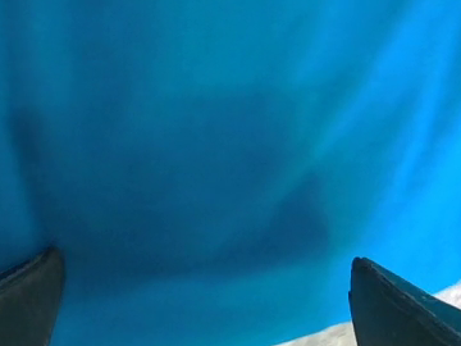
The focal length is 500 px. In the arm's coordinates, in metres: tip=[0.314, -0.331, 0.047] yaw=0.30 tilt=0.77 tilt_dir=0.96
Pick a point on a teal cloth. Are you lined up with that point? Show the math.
Teal cloth: pixel (220, 98)
Spot straight below the gripper: (178, 247)
Offset right in the picture ≈ 0.015 m
Offset up in the picture ≈ 0.046 m
Picture right, in the arm's axes = (cos(yaw), sin(yaw)) = (cos(0.30), sin(0.30)) = (0.955, 0.296)
Picture up, in the arm's axes = (-sin(yaw), cos(yaw)) = (-0.296, 0.955)
Move = offset right × picture right + offset up × picture up = 0.015 × (0.955, 0.296) + 0.046 × (-0.296, 0.955) = (0.001, 0.048) m
Target = tip + move = (0.314, -0.331) + (0.001, 0.048) = (0.315, -0.283) m
Length of the move = √(0.001² + 0.048²) = 0.048 m
Lined up (within 0.02 m)? 0.048 ≥ 0.02, so no
